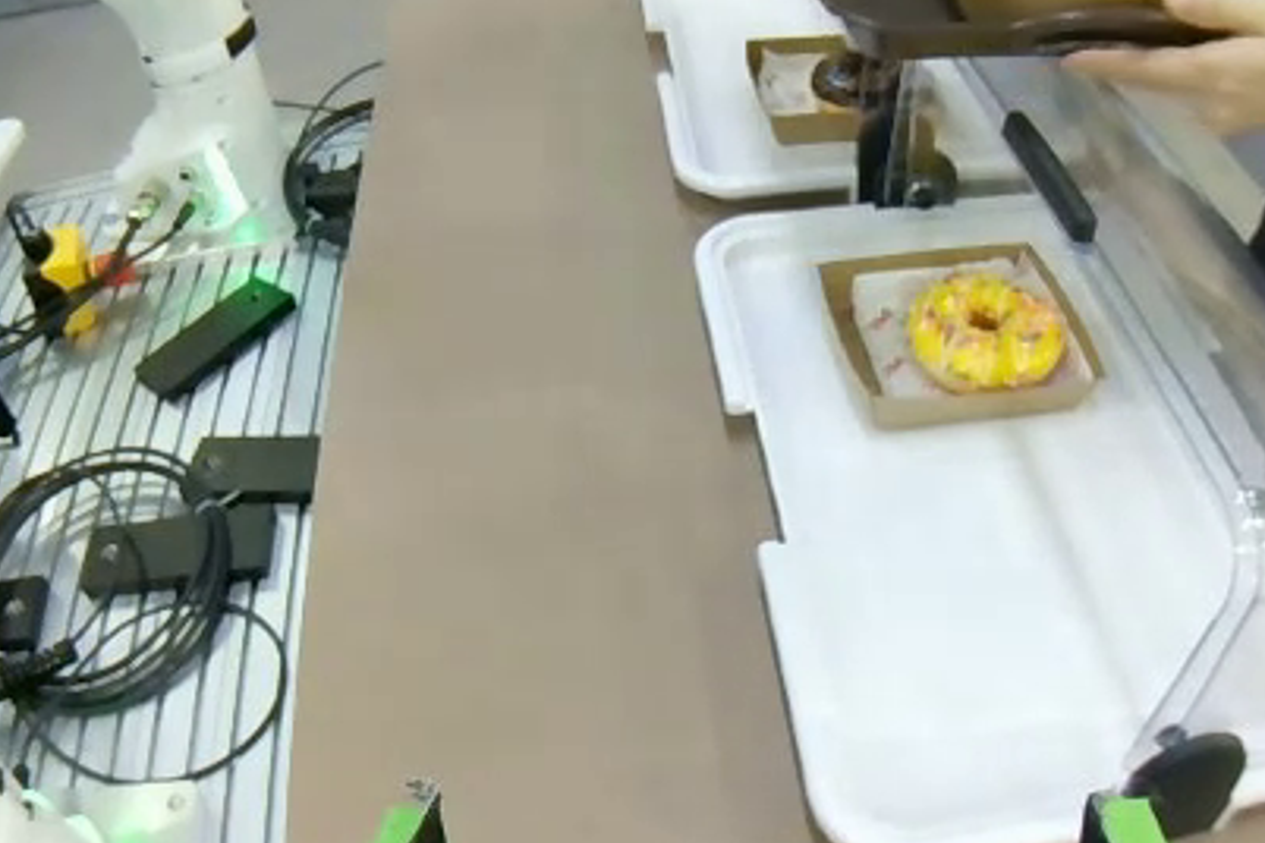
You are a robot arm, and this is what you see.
With the gripper opened to 60 mm, will the yellow donut fit between the fingers? Write 1 for yes and 0 for no.
=> 0
Say how far the yellow donut at (x=986, y=334) is from the brown cardboard tray at (x=1068, y=388). Report lengths in millimetres.
=> 58 mm
